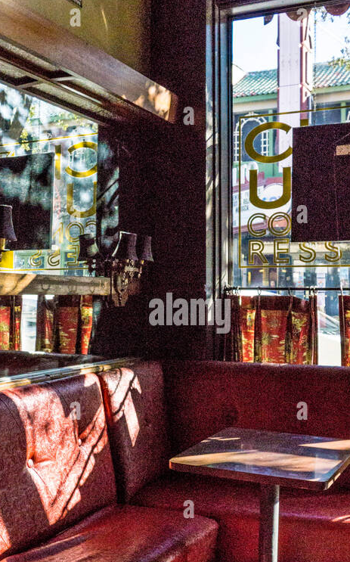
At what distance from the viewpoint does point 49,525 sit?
8.89 feet

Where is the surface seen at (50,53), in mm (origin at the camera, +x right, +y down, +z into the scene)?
(-570, -1034, 3202)

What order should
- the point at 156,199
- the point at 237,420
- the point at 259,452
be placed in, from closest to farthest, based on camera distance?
1. the point at 259,452
2. the point at 237,420
3. the point at 156,199

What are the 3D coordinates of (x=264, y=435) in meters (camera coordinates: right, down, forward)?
(0.43, 0.73, 3.12)

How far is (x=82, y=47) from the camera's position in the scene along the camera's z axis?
3454 millimetres

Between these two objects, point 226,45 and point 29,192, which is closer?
point 29,192

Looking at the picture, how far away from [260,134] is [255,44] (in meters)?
0.60

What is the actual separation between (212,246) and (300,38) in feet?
4.71

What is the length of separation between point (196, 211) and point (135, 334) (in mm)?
877

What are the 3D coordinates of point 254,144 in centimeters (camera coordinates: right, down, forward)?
(52, -88, 447)

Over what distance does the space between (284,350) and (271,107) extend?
1567mm

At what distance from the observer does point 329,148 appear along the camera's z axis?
4197 millimetres

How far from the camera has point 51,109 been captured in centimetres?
382

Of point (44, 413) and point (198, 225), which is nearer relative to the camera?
point (44, 413)

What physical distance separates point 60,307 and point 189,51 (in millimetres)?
1839

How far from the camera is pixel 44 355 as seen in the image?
3.49m

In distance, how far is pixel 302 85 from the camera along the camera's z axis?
14.2ft

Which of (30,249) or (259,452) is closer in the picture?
(259,452)

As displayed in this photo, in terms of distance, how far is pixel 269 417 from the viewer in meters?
3.67

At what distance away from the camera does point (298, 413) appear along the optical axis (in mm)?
3600

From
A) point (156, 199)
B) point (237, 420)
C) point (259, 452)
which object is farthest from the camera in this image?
point (156, 199)

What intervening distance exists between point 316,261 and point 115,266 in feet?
4.14

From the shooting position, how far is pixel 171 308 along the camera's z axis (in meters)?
4.39
